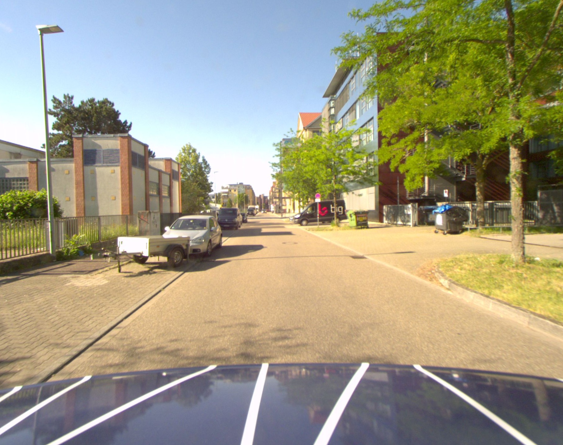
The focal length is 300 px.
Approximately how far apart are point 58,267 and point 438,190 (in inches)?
1053

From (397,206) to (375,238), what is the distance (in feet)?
31.8

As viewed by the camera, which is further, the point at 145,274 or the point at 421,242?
the point at 421,242

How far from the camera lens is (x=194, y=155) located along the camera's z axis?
5101 centimetres

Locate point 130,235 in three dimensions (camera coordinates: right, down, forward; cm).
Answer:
(-762, 65, 1442)

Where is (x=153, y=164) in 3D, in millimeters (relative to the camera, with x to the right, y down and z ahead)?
(-11275, -5054, 25272)

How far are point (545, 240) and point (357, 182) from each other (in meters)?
12.6

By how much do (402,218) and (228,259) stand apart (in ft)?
56.9

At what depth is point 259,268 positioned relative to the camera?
8.64 m

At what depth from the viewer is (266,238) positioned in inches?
707

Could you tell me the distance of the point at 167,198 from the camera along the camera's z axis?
24447 mm

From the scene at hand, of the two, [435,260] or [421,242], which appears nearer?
[435,260]

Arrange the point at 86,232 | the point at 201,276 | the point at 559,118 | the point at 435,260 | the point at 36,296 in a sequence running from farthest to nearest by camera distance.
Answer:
the point at 559,118, the point at 86,232, the point at 435,260, the point at 201,276, the point at 36,296

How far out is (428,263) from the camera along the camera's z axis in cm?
923

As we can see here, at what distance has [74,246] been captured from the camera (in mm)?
9556

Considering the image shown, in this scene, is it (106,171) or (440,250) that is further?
(106,171)

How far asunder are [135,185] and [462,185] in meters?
27.2

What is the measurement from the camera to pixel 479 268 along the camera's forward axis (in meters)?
7.54

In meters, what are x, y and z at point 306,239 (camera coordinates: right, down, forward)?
(1.33, 0.96, 16.79)

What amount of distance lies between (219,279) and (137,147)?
49.3ft

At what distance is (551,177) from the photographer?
3584 centimetres

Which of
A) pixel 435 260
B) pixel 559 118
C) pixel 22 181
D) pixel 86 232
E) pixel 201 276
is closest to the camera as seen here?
pixel 201 276

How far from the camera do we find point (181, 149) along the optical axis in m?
52.0
